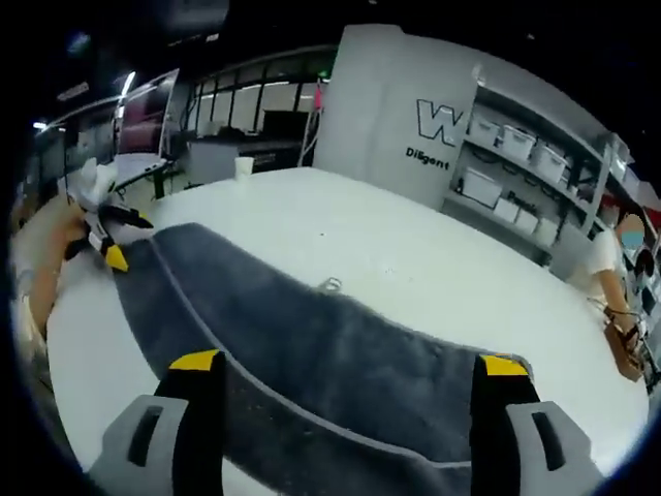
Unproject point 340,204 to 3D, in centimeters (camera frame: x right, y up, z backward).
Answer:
(-0.5, 16.2, -64.6)

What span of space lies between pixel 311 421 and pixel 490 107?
2.702 meters

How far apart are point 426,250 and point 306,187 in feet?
1.493

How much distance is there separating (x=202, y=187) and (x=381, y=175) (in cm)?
220.0

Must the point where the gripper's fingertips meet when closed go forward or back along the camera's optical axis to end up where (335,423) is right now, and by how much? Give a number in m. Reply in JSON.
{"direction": "forward", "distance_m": 0.032}

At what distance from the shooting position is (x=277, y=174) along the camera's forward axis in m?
0.825

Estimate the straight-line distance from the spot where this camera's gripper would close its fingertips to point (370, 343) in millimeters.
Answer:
135

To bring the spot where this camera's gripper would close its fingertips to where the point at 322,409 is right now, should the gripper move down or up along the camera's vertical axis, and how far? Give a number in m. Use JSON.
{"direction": "down", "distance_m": 0.087}

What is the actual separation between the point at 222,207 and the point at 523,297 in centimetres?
81.5

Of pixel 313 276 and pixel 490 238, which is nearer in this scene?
pixel 313 276

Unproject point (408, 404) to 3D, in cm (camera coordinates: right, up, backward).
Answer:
(7.0, -15.4, -18.5)

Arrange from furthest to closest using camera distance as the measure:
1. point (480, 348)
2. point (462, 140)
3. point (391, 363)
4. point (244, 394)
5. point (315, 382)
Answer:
1. point (462, 140)
2. point (480, 348)
3. point (391, 363)
4. point (315, 382)
5. point (244, 394)

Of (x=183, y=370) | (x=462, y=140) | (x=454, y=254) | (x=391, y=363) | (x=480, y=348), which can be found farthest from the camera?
(x=462, y=140)

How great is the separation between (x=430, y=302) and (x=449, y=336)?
0.074 meters

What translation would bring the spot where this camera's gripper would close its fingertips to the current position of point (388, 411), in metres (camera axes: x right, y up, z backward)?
(0.036, -0.099, -0.049)

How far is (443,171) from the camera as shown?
2.101m

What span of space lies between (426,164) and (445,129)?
0.489 metres

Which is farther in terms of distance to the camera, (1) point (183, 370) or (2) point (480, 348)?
(2) point (480, 348)

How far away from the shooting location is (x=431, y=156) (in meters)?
2.111

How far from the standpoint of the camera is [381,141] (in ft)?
7.386

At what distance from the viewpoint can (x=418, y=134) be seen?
2.073m

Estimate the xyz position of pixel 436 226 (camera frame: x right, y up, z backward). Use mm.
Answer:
(311, 102, -671)

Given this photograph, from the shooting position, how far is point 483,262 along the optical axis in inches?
20.83

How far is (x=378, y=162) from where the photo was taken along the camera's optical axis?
7.828 ft

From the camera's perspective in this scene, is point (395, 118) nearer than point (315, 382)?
No

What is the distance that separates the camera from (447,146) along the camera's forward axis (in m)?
1.972

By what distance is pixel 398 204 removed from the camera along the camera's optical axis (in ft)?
2.572
